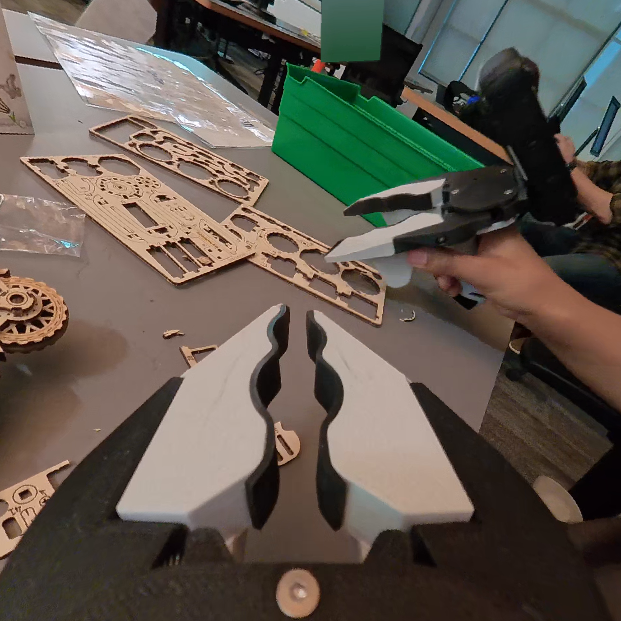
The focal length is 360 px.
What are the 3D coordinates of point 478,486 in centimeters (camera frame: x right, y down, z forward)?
(3.2, 3.4, 6.6)

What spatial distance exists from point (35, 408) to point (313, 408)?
5.53 inches

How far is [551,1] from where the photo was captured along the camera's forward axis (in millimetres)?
5456

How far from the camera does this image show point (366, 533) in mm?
68

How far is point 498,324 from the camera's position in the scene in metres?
0.433

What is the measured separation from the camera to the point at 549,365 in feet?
1.304

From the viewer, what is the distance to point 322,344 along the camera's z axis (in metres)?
0.118

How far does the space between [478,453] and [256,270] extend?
25.3 centimetres

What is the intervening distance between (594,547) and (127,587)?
0.308m

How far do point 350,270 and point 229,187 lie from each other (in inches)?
6.24

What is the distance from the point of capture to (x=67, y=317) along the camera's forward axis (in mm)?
159

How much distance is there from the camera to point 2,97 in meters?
0.295

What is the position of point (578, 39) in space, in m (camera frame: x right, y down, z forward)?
(3.638, -3.620, 5.432)

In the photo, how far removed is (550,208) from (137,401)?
31.1 centimetres

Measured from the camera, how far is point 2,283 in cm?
15.0

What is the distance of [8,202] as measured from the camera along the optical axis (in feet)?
0.769

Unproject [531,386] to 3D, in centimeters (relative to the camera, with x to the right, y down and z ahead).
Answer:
(117.6, 41.9, 192.2)

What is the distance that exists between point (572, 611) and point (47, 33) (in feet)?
2.353
